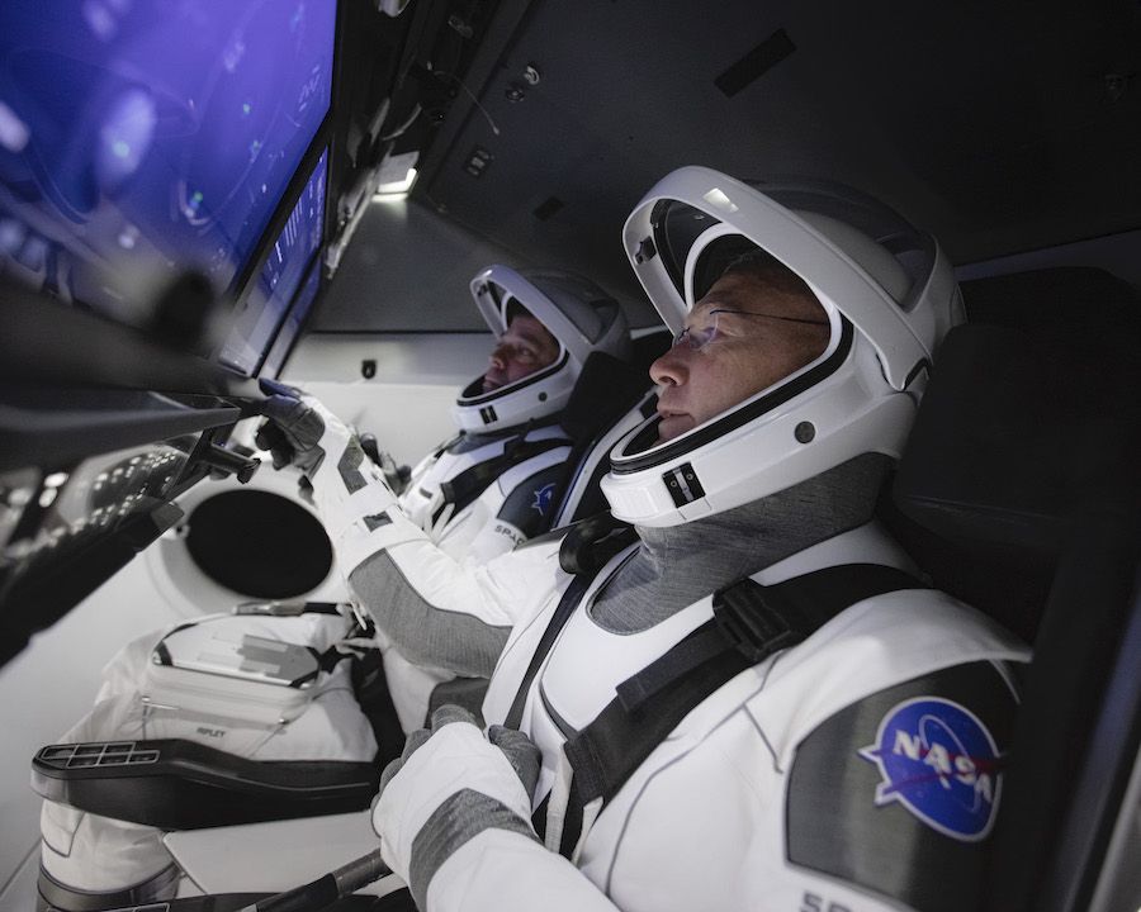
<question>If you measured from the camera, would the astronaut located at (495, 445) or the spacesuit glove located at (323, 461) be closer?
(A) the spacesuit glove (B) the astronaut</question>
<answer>A</answer>
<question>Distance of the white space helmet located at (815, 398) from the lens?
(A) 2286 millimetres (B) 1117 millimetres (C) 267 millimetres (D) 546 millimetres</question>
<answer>D</answer>
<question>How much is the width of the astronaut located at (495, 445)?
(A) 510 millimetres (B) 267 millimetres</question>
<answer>A</answer>
